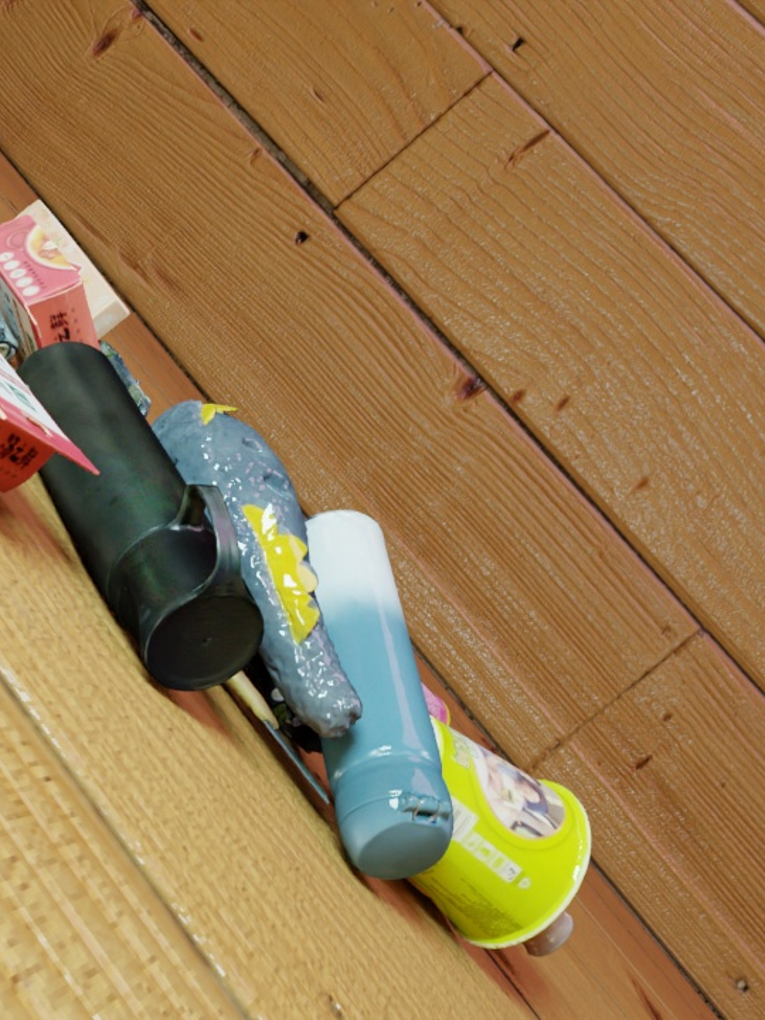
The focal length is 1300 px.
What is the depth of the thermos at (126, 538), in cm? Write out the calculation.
Edge pixels: (53, 344), (223, 684)
Physical span across the view ~ 19.9 cm
Span in the image = sqrt((223 - 53)**2 + (684 - 344)**2) = 380 px
Depth = focal length * physical span / span in the image = 1300 * 19.9 / 380 = 68.1 cm
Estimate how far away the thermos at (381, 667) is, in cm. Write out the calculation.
Edge pixels: (328, 511), (409, 877)
Physical span across the view ~ 21.3 cm
Span in the image = sqrt((409 - 328)**2 + (877 - 511)**2) = 375 px
Depth = focal length * physical span / span in the image = 1300 * 21.3 / 375 = 73.8 cm
